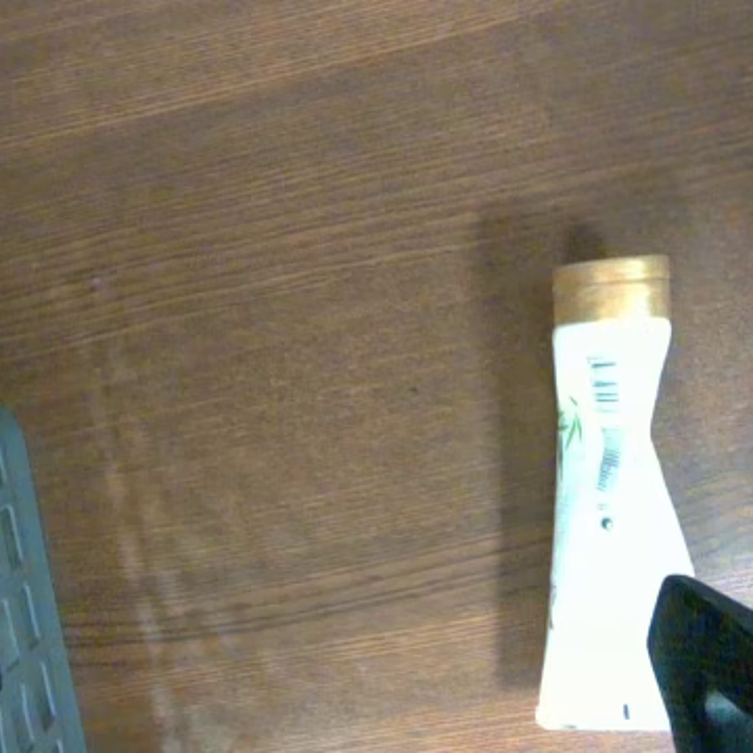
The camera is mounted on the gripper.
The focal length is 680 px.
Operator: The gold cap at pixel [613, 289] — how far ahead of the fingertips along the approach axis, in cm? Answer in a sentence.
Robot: The remaining forward travel before the fingers are even with the gold cap at pixel [613, 289] is 20.8 centimetres.
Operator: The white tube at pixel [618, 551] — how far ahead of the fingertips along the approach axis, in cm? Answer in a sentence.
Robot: The remaining forward travel before the fingers are even with the white tube at pixel [618, 551] is 16.3 centimetres.
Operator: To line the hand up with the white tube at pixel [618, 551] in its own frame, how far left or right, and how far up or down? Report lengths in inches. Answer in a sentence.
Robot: It's 5.1 inches to the right and 5.0 inches down in the gripper's frame.
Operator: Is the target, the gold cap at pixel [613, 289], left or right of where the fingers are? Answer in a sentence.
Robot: Compared with the jaws, the gold cap at pixel [613, 289] is off to the right.
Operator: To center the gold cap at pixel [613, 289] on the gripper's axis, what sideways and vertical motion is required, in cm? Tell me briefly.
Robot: You'd move 12.6 centimetres to the right and 2.2 centimetres down.
